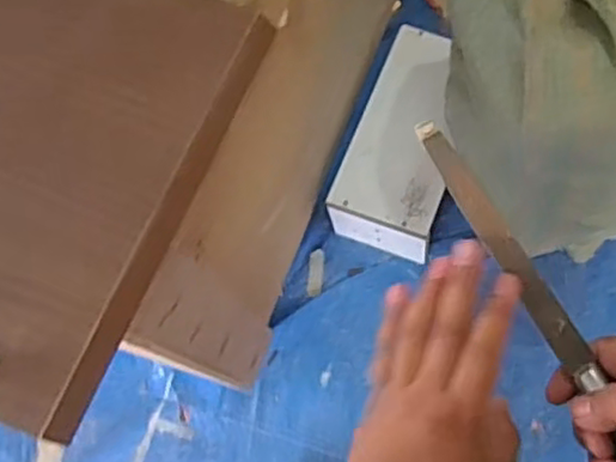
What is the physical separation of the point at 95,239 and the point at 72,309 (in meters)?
0.06

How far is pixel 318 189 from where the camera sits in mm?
1307

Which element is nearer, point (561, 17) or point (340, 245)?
point (561, 17)

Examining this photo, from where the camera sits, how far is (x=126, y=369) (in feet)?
4.54

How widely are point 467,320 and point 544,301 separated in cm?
5.8

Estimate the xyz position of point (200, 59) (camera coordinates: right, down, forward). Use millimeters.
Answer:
(-93, -154, 691)

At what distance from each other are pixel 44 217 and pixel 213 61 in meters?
0.19

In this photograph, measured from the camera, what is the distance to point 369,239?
1353mm

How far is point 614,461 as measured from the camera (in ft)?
1.33

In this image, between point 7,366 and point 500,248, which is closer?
point 500,248

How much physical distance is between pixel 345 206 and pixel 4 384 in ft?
2.35

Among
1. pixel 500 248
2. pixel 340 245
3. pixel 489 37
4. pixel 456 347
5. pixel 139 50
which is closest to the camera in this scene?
pixel 456 347

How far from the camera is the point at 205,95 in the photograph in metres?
0.68

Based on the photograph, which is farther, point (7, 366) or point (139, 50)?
point (139, 50)

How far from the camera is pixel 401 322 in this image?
0.46m

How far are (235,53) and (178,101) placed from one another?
0.215ft

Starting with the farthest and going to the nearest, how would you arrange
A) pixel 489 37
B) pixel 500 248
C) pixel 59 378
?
pixel 489 37 → pixel 59 378 → pixel 500 248

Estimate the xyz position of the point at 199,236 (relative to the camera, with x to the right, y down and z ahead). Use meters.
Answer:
(-0.118, 0.005, 0.883)

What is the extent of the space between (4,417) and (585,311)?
1.05 m

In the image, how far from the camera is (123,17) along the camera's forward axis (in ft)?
2.32

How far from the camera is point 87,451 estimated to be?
136.6cm

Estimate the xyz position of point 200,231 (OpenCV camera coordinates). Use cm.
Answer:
(-11.7, -0.1, 88.5)

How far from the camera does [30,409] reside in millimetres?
614
